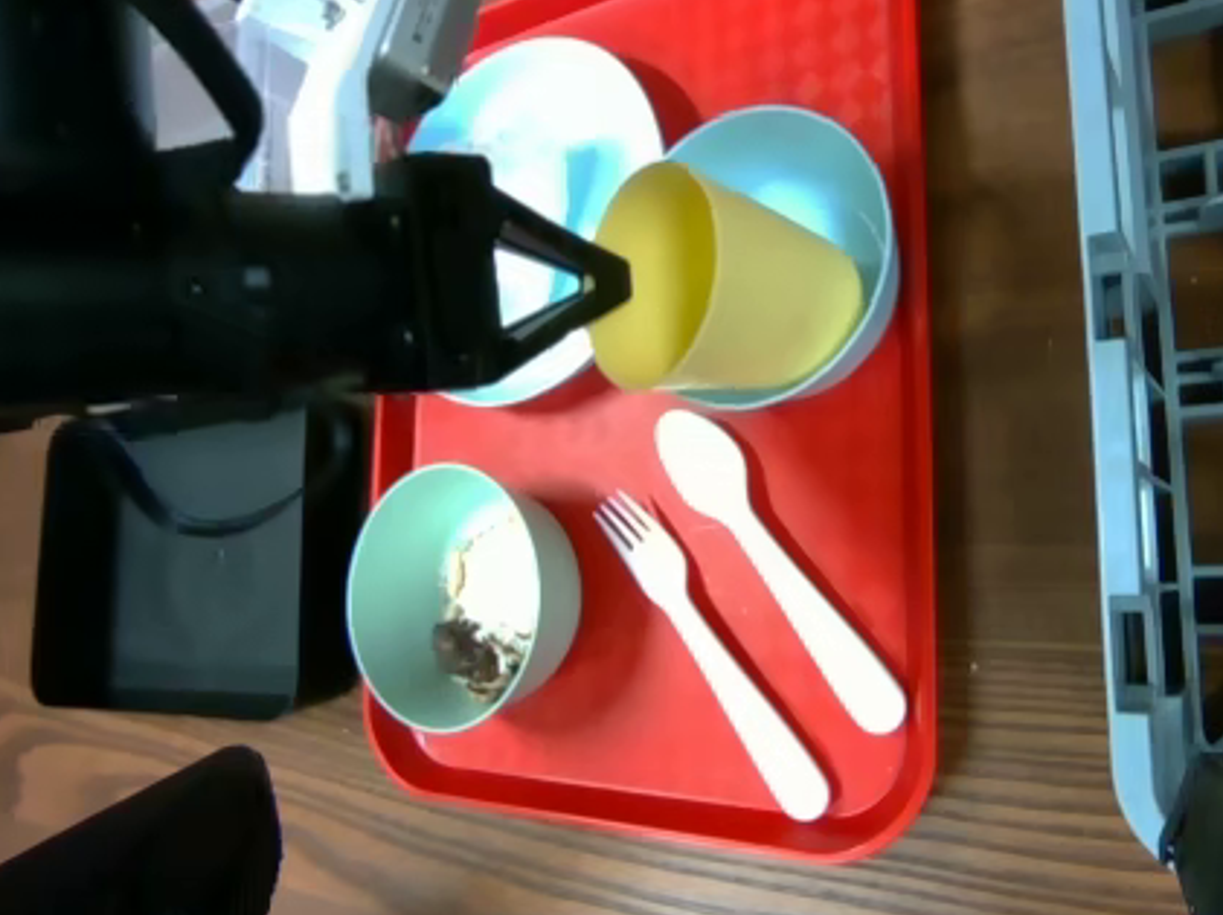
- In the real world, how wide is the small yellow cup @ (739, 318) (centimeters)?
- 8.2 centimeters
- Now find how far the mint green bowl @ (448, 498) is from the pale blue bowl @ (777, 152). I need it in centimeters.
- 21.8 centimeters
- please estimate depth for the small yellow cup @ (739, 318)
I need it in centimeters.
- 30.8 centimeters
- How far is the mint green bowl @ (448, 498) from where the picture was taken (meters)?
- 0.444 meters
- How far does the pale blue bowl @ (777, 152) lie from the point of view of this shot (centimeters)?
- 38.0 centimeters
